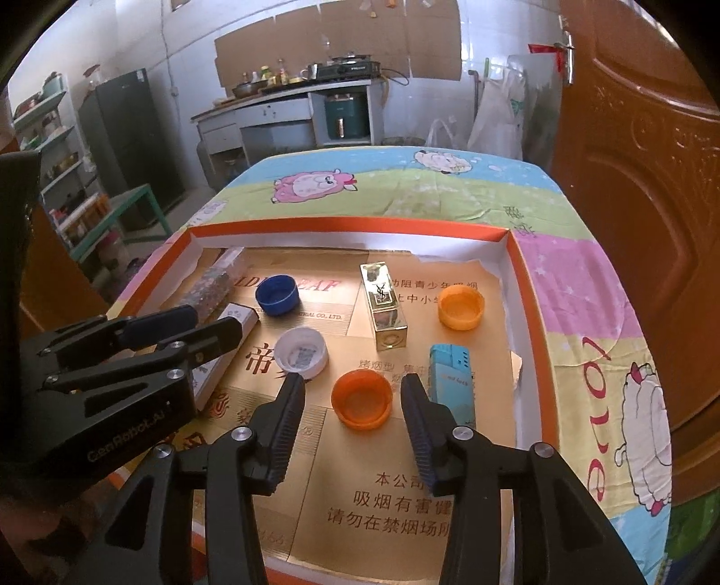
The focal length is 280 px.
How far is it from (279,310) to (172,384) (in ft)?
0.366

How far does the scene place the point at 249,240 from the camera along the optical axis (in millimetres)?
240

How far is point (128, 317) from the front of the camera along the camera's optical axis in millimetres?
126

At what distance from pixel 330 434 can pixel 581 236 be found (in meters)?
0.316

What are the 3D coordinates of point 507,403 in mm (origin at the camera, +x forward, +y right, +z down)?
(128, 83, 52)

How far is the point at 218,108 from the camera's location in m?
1.241

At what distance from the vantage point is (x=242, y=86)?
1.203 m

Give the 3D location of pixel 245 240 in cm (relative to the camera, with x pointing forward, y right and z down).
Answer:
(24.1, -10.2, -6.4)

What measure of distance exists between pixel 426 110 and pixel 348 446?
1.929 meters

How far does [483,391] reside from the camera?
13.5cm

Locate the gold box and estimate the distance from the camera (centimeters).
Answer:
[385,308], 15.8 centimeters

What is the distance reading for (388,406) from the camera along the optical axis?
0.428ft

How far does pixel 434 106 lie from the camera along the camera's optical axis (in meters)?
1.393

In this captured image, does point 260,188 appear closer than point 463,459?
No

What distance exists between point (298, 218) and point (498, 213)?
208 millimetres

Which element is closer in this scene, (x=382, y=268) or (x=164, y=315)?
(x=164, y=315)

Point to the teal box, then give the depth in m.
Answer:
(452, 378), 0.132 m

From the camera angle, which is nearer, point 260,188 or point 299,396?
point 299,396

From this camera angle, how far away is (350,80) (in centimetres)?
104.5
